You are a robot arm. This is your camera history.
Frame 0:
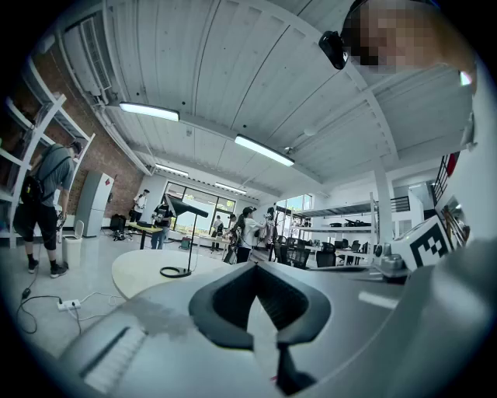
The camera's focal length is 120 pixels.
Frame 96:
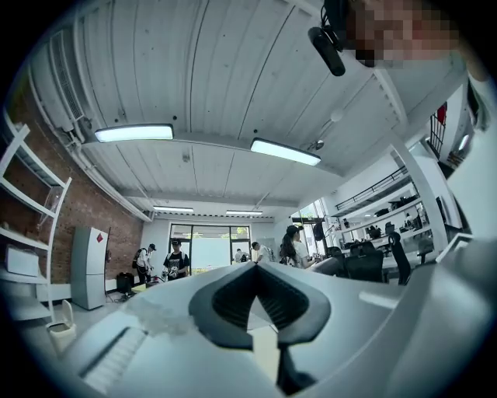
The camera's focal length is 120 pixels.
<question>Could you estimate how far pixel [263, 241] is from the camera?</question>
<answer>4.48 meters.</answer>
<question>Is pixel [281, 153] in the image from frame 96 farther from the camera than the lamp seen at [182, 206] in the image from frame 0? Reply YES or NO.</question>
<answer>YES.</answer>
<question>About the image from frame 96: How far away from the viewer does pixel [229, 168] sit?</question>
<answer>2.11 meters.</answer>
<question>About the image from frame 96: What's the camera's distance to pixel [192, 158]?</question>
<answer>1.78 meters.</answer>
